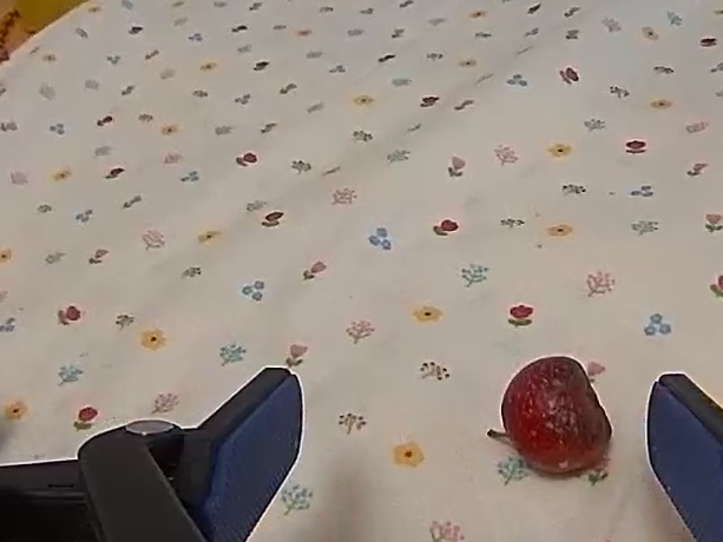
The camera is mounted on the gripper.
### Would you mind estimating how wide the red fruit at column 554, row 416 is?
2 centimetres

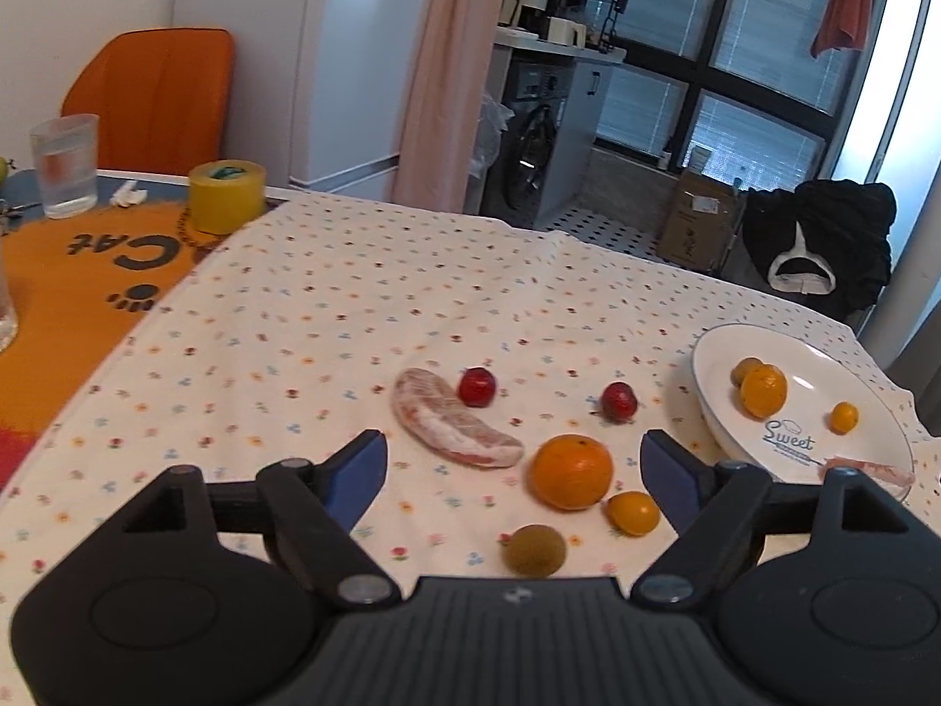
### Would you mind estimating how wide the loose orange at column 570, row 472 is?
4 centimetres

